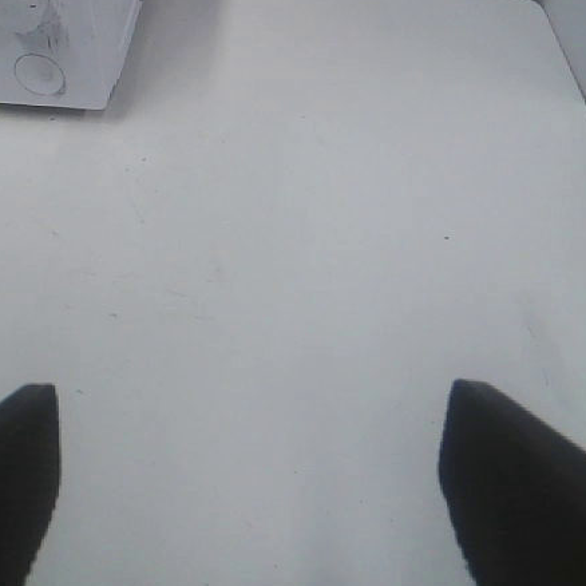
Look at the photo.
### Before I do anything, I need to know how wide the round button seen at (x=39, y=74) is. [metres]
0.036 metres.

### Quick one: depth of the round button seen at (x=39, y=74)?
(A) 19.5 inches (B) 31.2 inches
(A)

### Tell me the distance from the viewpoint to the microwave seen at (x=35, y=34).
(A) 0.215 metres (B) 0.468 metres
(B)

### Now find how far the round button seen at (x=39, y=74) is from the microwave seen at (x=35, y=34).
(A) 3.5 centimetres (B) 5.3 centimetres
(A)

